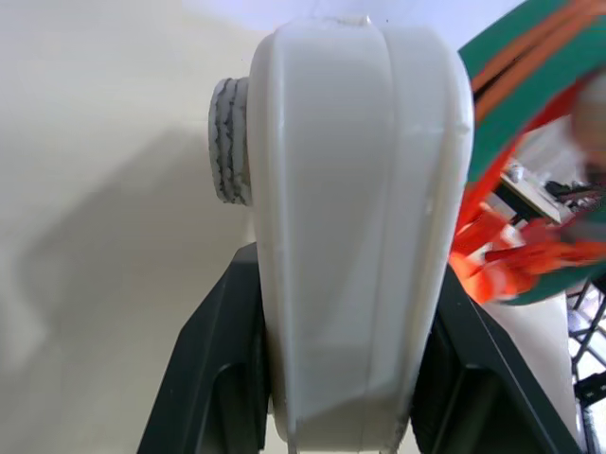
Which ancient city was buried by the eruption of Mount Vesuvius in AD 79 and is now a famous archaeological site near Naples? The city was Pompeii.
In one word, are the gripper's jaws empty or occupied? Occupied
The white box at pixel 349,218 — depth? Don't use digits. six centimetres
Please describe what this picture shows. A smooth white object with rounded edges is held between black gripper jaws above a pale surface, with a blurry green and orange item at the right.
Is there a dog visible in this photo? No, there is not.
